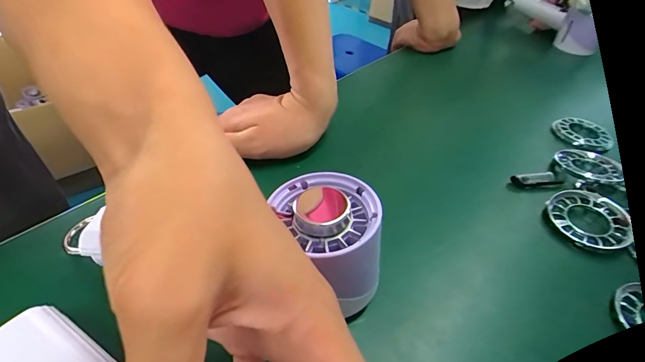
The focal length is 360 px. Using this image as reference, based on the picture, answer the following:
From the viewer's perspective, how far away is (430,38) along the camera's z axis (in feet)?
1.82

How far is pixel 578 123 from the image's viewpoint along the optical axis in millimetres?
433

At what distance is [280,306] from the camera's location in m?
0.12

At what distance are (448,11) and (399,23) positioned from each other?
0.28 meters

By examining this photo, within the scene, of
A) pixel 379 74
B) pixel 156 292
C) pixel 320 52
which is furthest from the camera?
pixel 379 74

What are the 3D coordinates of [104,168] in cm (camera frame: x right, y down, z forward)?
(-8.3, -0.5, 13.8)

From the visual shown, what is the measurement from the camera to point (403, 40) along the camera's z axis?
0.59m

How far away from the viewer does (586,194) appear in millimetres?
315

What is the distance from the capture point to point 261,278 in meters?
0.12

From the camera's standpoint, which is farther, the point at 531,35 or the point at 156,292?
the point at 531,35

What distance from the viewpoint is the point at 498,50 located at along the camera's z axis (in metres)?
0.73

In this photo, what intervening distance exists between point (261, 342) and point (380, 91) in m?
0.99

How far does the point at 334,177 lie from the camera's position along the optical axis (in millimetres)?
222

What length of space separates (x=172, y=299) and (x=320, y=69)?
10.05 inches

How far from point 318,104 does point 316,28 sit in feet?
0.21

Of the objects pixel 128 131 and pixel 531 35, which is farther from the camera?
pixel 531 35

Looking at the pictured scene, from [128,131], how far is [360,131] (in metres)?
1.11

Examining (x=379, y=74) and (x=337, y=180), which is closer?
(x=337, y=180)

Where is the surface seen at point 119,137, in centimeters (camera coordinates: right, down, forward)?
(-7.5, -1.6, 13.4)

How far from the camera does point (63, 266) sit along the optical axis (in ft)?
0.79

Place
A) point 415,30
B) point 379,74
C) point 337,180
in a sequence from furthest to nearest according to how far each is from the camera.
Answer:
1. point 379,74
2. point 415,30
3. point 337,180

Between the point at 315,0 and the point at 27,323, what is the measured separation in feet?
0.96

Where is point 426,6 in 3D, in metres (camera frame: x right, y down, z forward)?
(0.153, -0.259, 0.538)
